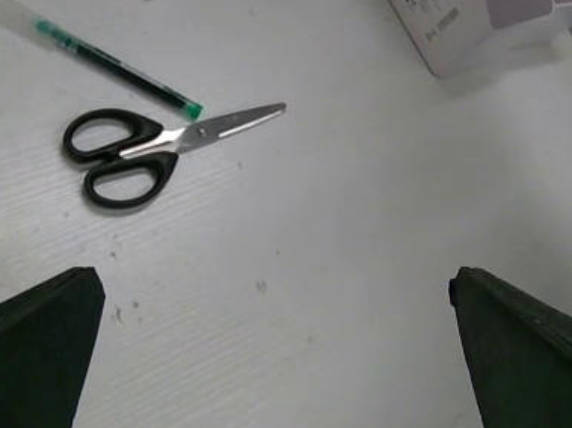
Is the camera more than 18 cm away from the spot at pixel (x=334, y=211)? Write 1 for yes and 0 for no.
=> 1
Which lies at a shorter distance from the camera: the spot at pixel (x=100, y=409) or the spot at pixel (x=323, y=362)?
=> the spot at pixel (x=100, y=409)
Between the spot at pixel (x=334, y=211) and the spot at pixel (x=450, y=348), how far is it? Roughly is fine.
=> ~13 cm
